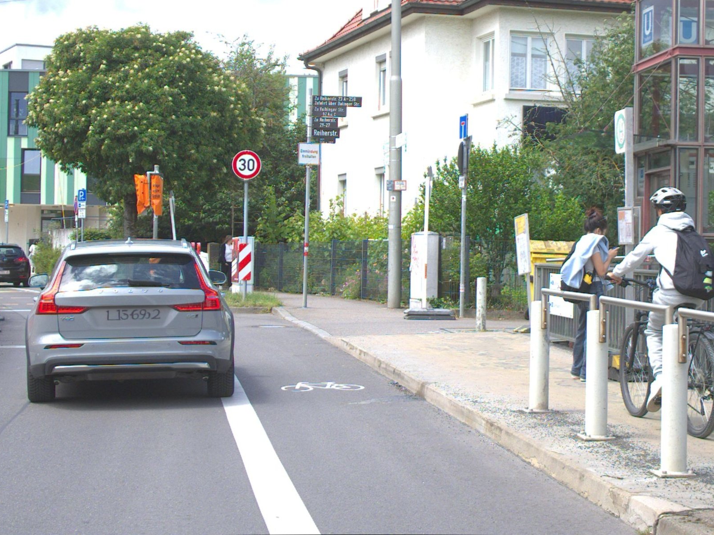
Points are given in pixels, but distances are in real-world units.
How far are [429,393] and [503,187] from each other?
14704 mm

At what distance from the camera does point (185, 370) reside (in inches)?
505

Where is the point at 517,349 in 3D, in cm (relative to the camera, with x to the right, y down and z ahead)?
(183, 93, 1745)

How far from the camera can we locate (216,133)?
41.0m

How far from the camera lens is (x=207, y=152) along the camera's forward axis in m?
40.7

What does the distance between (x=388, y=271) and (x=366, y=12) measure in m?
16.6

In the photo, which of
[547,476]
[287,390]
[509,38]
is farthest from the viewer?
[509,38]

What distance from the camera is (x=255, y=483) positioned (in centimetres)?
925

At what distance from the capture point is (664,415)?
10325 millimetres

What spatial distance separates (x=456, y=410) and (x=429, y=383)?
139 centimetres

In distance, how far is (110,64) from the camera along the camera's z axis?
4112 cm

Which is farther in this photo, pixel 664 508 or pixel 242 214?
pixel 242 214

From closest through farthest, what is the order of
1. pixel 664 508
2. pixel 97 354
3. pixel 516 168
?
1. pixel 664 508
2. pixel 97 354
3. pixel 516 168

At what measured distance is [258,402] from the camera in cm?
1312

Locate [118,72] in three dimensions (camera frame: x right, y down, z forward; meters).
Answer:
(-6.28, -5.09, 40.19)

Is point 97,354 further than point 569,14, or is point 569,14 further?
point 569,14

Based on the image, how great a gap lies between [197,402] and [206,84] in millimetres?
28156

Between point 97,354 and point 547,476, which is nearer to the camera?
point 547,476

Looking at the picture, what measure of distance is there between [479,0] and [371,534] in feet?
105

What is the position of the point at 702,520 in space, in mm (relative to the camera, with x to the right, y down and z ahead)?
(1646, 1203, 7307)

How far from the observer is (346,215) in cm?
4745

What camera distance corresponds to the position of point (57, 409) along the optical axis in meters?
13.1

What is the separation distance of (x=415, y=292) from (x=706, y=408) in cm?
2052
